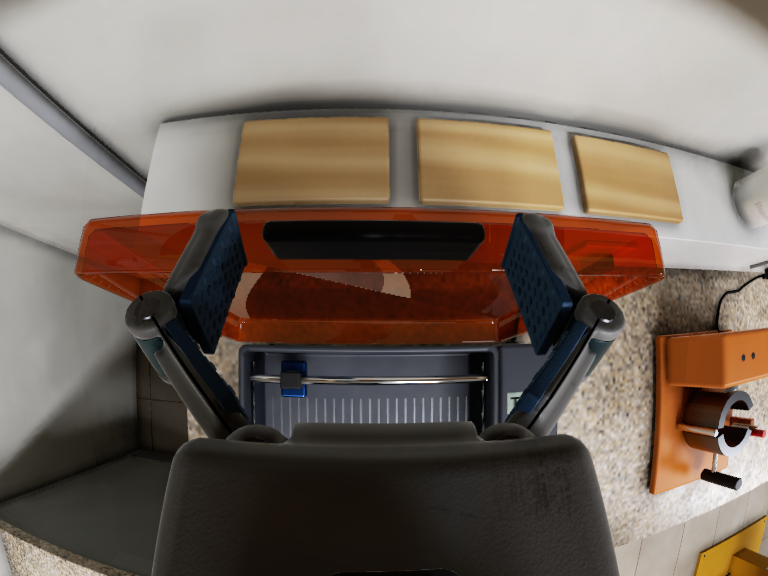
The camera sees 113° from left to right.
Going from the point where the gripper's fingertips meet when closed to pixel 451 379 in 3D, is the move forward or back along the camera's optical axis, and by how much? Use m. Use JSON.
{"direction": "forward", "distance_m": 0.307}

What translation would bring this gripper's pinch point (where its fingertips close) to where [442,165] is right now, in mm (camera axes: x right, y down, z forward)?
(63, -107, 247)

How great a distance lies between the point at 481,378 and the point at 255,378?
0.266 m

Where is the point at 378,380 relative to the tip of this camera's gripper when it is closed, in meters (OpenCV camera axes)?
(-0.003, 0.124, 0.303)

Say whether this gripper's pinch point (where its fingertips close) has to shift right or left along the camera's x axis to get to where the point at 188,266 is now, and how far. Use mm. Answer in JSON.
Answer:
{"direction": "left", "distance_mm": 53}

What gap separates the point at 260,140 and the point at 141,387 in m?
1.414

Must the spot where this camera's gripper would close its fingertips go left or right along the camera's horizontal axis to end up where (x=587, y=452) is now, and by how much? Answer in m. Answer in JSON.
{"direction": "right", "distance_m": 0.037}

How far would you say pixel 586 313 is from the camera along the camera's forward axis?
0.094 metres

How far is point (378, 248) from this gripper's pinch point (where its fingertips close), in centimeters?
0.7

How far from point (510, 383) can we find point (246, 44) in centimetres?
45.2

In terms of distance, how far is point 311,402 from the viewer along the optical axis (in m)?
0.503

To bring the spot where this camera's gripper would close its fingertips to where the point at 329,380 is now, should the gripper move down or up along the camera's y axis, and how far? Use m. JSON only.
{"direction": "down", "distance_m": 0.124}

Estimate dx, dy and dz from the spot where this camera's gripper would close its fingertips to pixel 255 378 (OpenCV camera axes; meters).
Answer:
(-0.148, 0.124, 0.296)

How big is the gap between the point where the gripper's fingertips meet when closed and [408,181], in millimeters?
275

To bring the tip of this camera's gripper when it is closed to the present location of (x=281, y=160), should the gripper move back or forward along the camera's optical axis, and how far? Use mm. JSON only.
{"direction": "forward", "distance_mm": 241}

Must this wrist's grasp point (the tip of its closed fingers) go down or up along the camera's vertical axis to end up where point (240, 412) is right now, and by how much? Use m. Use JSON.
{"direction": "down", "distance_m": 0.046}

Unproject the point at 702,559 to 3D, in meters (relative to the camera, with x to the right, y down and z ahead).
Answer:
(1.784, 1.521, 1.272)

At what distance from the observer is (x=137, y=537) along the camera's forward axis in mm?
625

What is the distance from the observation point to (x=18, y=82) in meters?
0.233

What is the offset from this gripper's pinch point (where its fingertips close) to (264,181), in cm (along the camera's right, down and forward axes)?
(-11.8, -8.9, 23.6)
